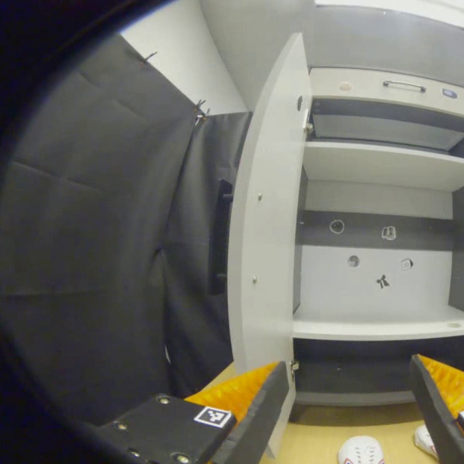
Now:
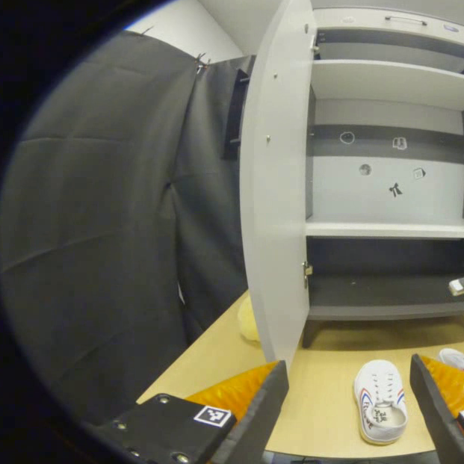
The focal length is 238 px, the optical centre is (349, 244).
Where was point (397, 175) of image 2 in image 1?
[384, 267]
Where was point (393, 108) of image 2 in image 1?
[384, 193]
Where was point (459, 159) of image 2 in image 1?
[447, 246]
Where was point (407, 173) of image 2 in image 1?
[395, 264]
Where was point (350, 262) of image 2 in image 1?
[335, 348]
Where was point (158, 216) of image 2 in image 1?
[147, 279]
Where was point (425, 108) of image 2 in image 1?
[416, 192]
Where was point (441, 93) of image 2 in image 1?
[433, 178]
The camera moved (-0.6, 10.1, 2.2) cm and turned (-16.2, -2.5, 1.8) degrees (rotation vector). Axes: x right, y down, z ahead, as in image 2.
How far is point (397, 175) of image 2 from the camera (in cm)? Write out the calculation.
In image 1: (384, 267)
Lens distortion: too large to triangulate
Depth by eye ≈ 70.1 cm
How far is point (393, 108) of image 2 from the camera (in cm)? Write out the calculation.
In image 1: (384, 193)
Lens distortion: too large to triangulate
Depth by eye ≈ 63.8 cm
